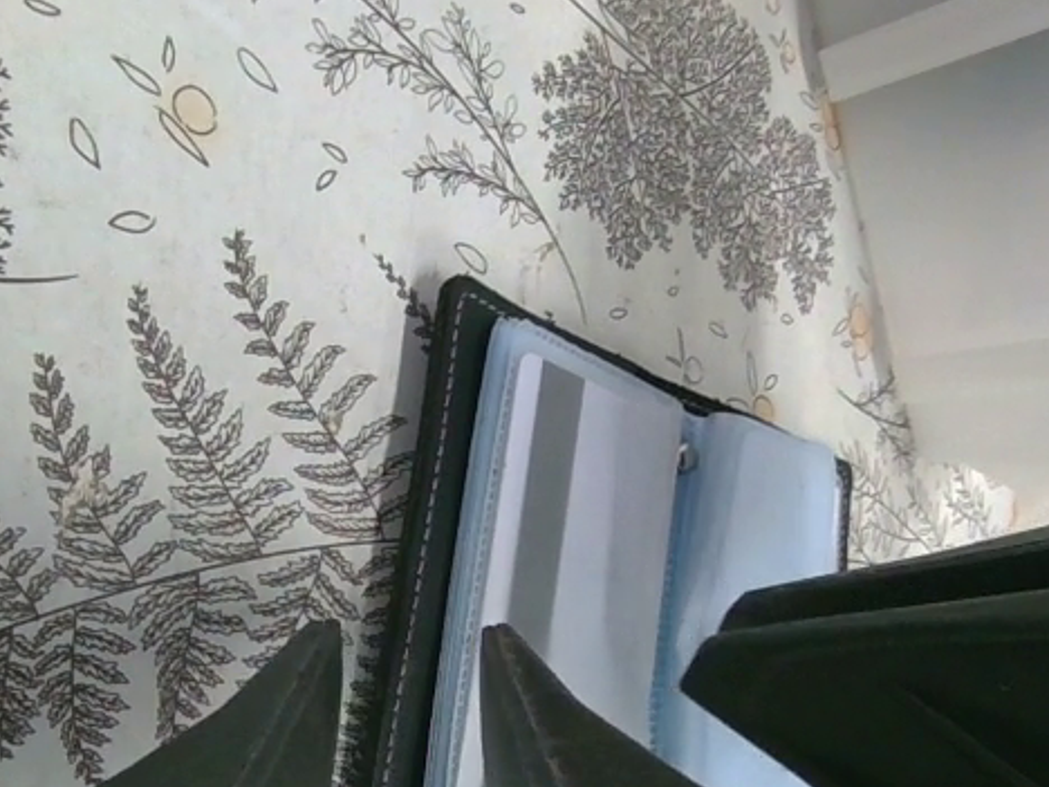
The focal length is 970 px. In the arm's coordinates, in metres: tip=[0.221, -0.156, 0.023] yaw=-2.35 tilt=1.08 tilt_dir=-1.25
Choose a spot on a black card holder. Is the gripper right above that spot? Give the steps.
Black card holder: pixel (391, 756)
Spot straight below the gripper: (342, 634)
Offset right in the image ≈ 0.006 m
Offset up in the image ≈ -0.021 m
Image right, in the arm's axes = (cos(yaw), sin(yaw)) = (cos(-2.35), sin(-2.35)) = (-0.703, -0.711)
Image up, in the arm's axes = (-sin(yaw), cos(yaw)) = (0.711, -0.703)
Move = offset right * image right + offset up * image up = 0.006 * (-0.703, -0.711) + (-0.021) * (0.711, -0.703) = (-0.019, 0.010) m
New position = tip + move = (0.221, -0.156) + (-0.019, 0.010) = (0.202, -0.146) m
Distance to move = sqrt((-0.019)^2 + 0.010^2) = 0.021 m
Lined up (within 0.02 m)? 0.021 >= 0.02, so no
